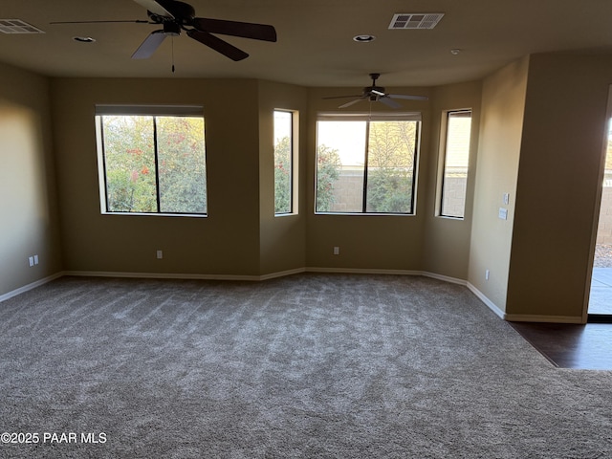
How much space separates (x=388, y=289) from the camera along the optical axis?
500cm

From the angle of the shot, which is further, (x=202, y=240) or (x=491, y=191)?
(x=202, y=240)

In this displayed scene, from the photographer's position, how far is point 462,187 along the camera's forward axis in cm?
527

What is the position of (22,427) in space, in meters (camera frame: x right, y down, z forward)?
(-1.70, 1.19, 2.23)

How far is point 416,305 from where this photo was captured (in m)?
4.40

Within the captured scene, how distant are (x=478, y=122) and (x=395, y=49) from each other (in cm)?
205

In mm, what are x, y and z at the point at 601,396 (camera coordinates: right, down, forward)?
(2083, 1178, 2631)

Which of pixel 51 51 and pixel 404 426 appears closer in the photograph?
pixel 404 426

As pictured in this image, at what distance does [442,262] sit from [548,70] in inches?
109

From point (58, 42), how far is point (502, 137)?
4623 mm

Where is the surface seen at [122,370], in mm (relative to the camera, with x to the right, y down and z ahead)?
(-1414, 1089, 2877)

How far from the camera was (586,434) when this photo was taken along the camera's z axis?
224cm

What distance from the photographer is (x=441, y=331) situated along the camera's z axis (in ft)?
12.1

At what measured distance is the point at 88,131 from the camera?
201 inches

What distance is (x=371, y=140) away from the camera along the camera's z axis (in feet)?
18.4

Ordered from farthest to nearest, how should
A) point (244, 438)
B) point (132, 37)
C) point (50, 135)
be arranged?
point (50, 135), point (132, 37), point (244, 438)

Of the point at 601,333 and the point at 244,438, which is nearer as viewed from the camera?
the point at 244,438

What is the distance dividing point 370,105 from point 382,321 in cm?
317

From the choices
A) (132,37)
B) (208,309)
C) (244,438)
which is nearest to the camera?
(244,438)

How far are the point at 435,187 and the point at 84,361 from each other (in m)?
4.73

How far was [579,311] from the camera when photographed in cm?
393

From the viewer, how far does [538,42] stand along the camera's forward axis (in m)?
3.27

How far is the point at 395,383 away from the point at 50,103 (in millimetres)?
5514
